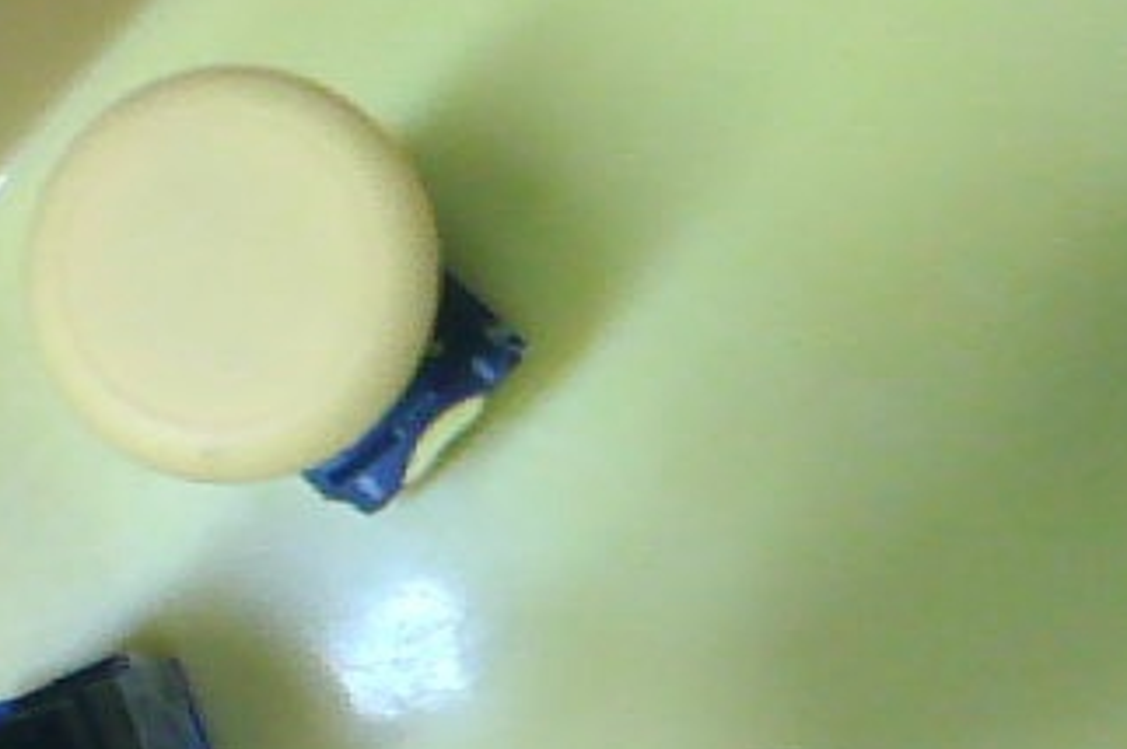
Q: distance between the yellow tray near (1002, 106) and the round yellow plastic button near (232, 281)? 11.6 cm
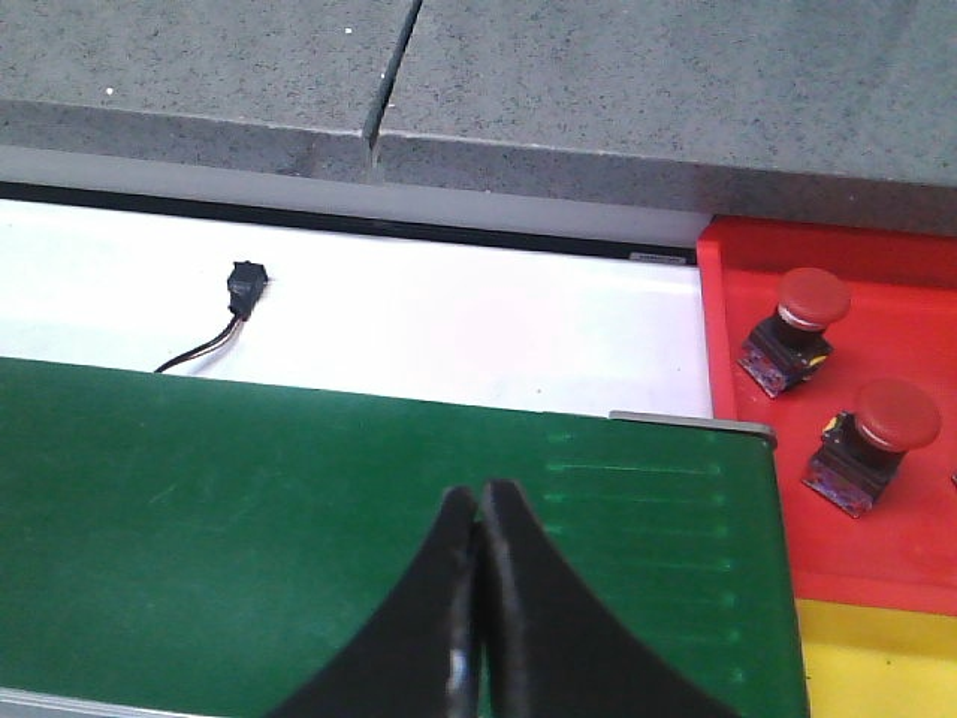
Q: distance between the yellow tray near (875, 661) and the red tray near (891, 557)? 5.7 cm
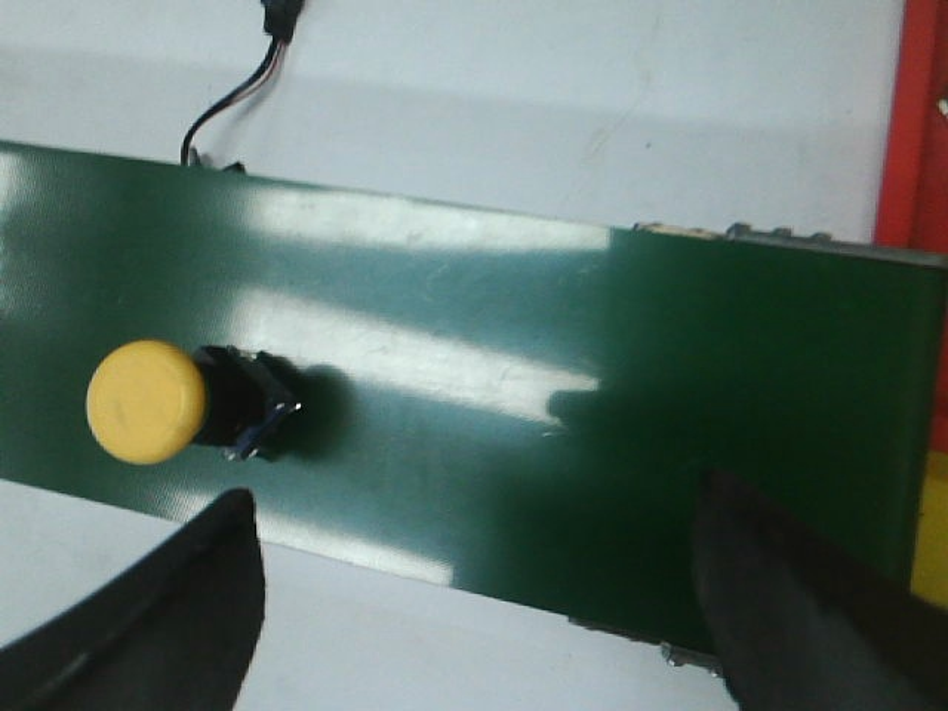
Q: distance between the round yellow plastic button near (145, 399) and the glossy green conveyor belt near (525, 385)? 13.0 cm
